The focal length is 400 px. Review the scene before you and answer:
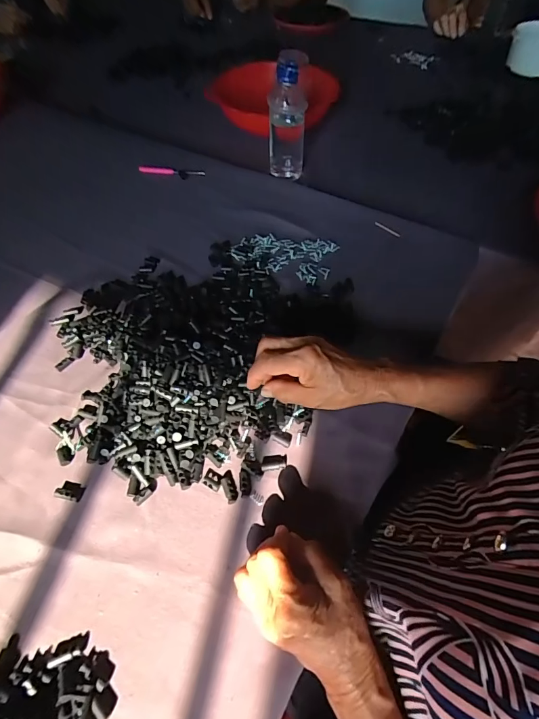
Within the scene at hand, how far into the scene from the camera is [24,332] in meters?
0.500

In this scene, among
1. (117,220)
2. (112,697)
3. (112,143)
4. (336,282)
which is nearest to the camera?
(112,697)

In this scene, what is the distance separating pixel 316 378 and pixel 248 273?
0.247 metres

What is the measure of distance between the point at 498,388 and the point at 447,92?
0.871m

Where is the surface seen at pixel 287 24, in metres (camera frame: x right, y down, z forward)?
(0.052, -0.967, 1.145)

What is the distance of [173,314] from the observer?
0.501 meters

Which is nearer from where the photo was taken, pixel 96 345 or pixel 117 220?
pixel 96 345

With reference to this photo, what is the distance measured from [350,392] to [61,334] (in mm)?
362

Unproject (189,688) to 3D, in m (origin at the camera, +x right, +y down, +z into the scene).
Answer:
(-0.061, 0.253, 0.305)

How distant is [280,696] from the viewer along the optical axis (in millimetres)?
301

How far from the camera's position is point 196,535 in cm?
36.6

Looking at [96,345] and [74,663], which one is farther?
[96,345]

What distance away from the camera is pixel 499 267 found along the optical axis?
0.605 metres

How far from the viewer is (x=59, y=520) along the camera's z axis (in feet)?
1.223

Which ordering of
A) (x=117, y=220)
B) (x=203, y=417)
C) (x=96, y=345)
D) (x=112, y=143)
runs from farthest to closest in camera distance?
1. (x=112, y=143)
2. (x=117, y=220)
3. (x=96, y=345)
4. (x=203, y=417)

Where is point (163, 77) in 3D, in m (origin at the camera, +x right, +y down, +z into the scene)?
(-0.256, -0.682, 0.959)

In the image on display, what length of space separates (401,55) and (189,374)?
1076 millimetres

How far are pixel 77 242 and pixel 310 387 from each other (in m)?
0.470

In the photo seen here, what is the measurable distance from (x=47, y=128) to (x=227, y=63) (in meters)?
0.769

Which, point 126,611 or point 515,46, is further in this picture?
point 515,46

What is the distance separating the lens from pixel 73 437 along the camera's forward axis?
41.9 cm

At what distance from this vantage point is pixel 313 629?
273 mm

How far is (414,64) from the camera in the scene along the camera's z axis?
1022mm
